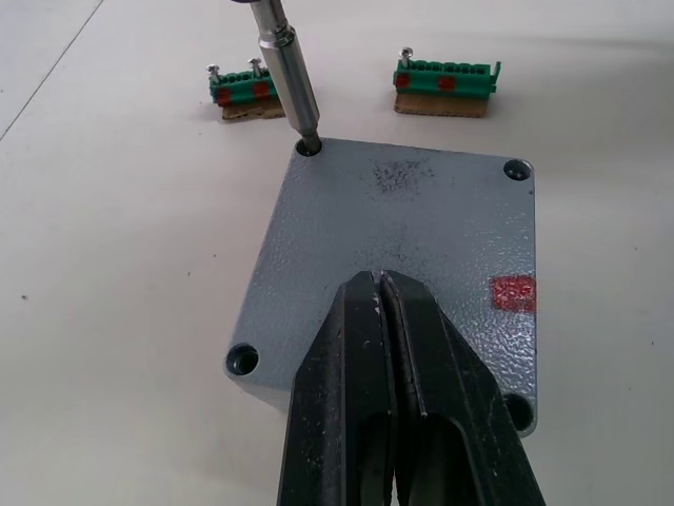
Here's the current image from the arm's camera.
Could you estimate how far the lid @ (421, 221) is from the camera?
Around 110 mm
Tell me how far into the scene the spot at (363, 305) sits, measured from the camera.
Around 84 mm
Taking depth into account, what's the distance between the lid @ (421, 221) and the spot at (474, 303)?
Around 25 mm
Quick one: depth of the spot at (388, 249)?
Around 105 mm
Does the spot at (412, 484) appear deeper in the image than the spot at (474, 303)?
No
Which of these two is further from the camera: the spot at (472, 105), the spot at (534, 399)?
The spot at (472, 105)
